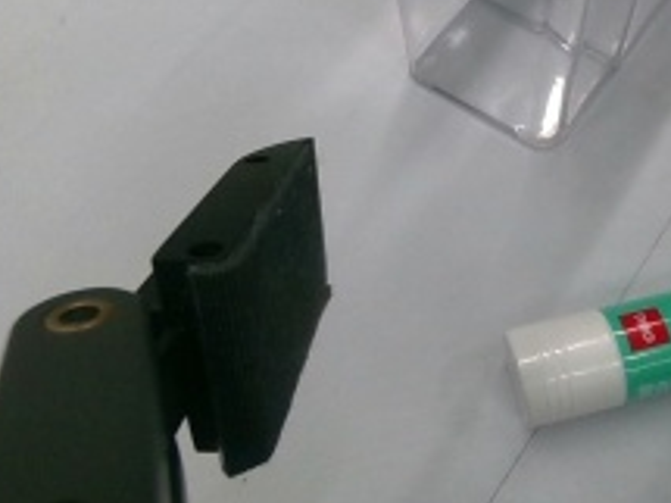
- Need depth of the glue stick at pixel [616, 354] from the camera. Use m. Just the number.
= 0.157
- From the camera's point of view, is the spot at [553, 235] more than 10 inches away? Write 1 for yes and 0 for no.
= 0
